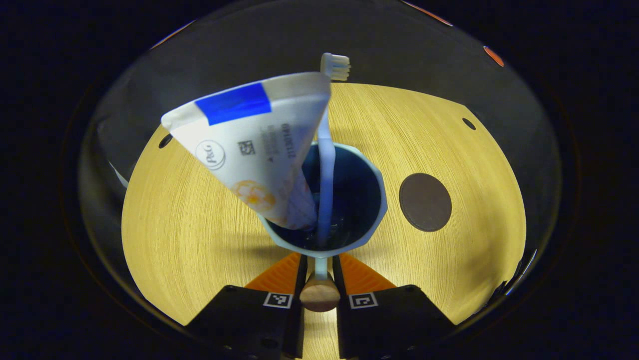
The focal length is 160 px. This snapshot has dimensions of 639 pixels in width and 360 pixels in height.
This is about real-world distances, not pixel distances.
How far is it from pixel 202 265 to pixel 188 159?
24.2 cm

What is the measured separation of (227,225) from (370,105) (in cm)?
37.2

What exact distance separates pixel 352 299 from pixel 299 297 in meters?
0.030

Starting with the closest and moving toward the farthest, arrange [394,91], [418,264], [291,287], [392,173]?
[291,287]
[418,264]
[392,173]
[394,91]

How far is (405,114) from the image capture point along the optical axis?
290 mm

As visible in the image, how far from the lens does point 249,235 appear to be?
18.3 cm

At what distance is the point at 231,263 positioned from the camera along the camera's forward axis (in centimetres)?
16.4

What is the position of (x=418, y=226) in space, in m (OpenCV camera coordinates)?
(0.138, 0.068, 0.183)

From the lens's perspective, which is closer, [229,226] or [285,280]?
[285,280]

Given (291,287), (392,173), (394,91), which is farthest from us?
(394,91)

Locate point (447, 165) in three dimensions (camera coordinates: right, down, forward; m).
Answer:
(0.244, -0.039, 0.230)

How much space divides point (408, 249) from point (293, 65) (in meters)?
0.434

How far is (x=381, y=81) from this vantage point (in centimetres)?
30.7

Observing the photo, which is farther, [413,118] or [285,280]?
[413,118]

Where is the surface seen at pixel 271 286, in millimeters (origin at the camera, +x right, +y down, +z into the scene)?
(-29, 71, 76)

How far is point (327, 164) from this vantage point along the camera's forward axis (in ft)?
0.341

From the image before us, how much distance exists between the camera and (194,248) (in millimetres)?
167

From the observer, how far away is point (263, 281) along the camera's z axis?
81mm

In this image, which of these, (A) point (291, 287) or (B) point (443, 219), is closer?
(A) point (291, 287)

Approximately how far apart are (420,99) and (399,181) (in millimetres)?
331

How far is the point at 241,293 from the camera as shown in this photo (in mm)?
61

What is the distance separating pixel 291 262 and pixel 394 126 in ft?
1.000

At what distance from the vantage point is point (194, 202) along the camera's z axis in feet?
0.668
